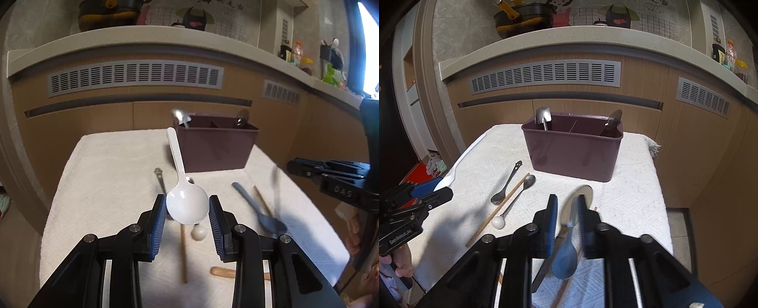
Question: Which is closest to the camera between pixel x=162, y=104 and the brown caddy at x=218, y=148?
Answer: It's the brown caddy at x=218, y=148.

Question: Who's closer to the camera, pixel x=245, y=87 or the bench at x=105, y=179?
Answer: The bench at x=105, y=179 is closer to the camera.

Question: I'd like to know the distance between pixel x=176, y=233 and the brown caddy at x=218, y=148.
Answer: They're about 184 millimeters apart.

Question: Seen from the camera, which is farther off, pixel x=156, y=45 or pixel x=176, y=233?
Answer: Pixel x=156, y=45, by depth.

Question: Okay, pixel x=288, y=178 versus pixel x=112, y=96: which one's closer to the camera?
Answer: Pixel x=288, y=178 is nearer the lens.

